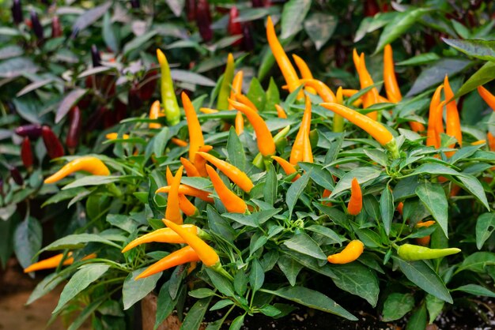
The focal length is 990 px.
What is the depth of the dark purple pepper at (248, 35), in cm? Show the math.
Endpoints: (244, 22), (250, 51)
Actual size ~ 2.8 cm
Size in pixels = sqrt((250 - 244)**2 + (51 - 22)**2) = 30 px
Distance from the camera = focal length * actual size / size in pixels = 990 * 2.8 / 30 = 92.4 cm
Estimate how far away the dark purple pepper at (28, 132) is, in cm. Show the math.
Endpoints: (15, 129), (41, 132)
Actual size ~ 2.5 cm
Size in pixels = sqrt((41 - 15)**2 + (132 - 129)**2) = 26 px
Distance from the camera = focal length * actual size / size in pixels = 990 * 2.5 / 26 = 95.2 cm
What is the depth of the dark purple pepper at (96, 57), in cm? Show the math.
Endpoints: (93, 44), (96, 66)
Actual size ~ 2.1 cm
Size in pixels = sqrt((96 - 93)**2 + (66 - 44)**2) = 22 px
Distance from the camera = focal length * actual size / size in pixels = 990 * 2.1 / 22 = 94.5 cm
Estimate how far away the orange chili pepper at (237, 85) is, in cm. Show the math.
Endpoints: (240, 70), (236, 100)
Actual size ~ 2.4 cm
Size in pixels = sqrt((240 - 236)**2 + (100 - 70)**2) = 30 px
Distance from the camera = focal length * actual size / size in pixels = 990 * 2.4 / 30 = 79.2 cm
